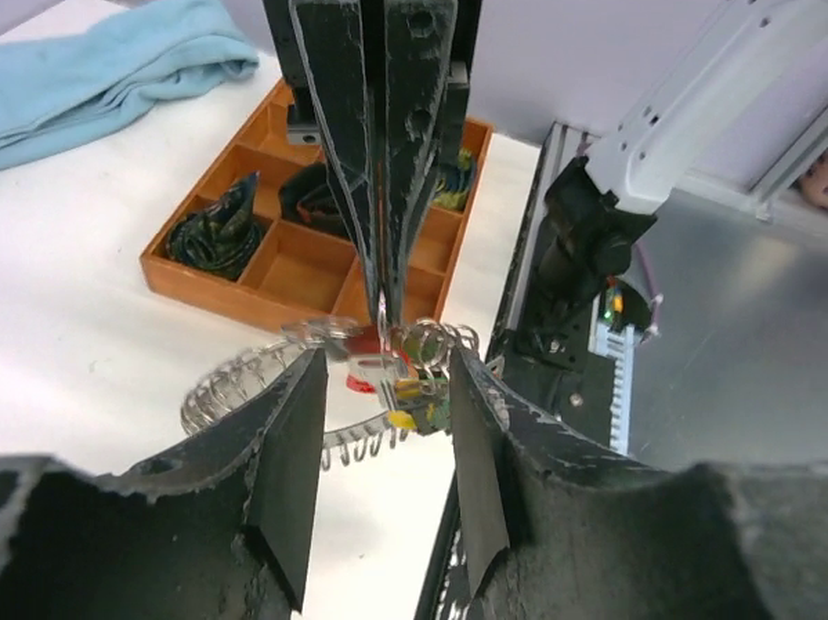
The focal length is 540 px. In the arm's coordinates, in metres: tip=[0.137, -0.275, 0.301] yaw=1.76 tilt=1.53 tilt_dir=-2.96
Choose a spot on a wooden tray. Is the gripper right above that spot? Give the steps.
Wooden tray: at (300, 275)
Going straight down, the gripper lands at: (328, 563)
Offset right in the image ~ -0.043 m
Offset up in the image ~ 0.253 m
Image right, in the arm's axes = (cos(yaw), sin(yaw)) = (cos(1.76), sin(1.76)) = (-0.188, 0.982)
Image up, in the arm's axes = (-sin(yaw), cos(yaw)) = (-0.982, -0.188)
Move = offset right * image right + offset up * image up = -0.043 * (-0.188, 0.982) + 0.253 * (-0.982, -0.188) = (-0.240, -0.090) m
New position = tip + move = (0.137, -0.275) + (-0.240, -0.090) = (-0.103, -0.365) m
Distance to move = sqrt((-0.240)**2 + (-0.090)**2) = 0.256 m
Lined up (within 0.02 m)? 0.256 >= 0.02, so no
